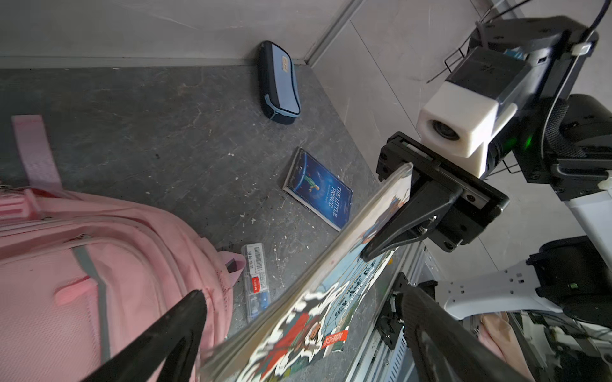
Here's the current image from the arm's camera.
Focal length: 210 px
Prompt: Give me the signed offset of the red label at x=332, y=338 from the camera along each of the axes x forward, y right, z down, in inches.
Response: (9.6, 1.2, 6.6)

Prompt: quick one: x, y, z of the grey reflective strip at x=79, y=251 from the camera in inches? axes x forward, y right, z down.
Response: (8.7, -9.2, 2.7)

